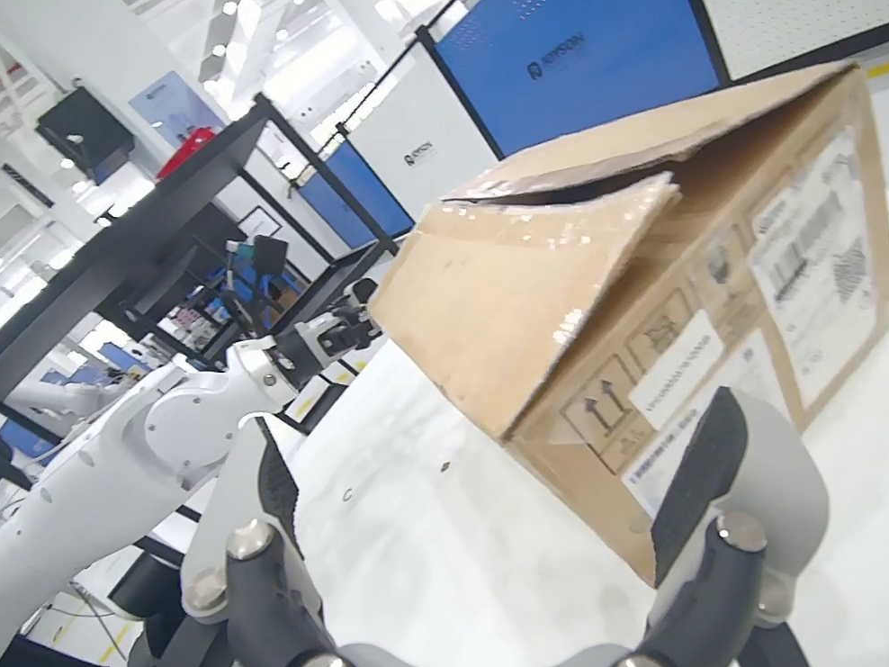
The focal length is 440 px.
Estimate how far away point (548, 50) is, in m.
2.223
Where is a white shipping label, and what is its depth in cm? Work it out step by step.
Position in the image: (670, 382)
Opposite edges: (643, 414), (713, 328)
Size in the image = sqrt((713 - 643)**2 + (414 - 328)**2) = 111 px
True size ~ 5.3 cm
Distance from the camera = focal length * true size / size in the image = 440 * 5.3 / 111 = 21.0 cm
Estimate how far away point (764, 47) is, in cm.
173.3
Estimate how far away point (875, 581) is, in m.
0.198
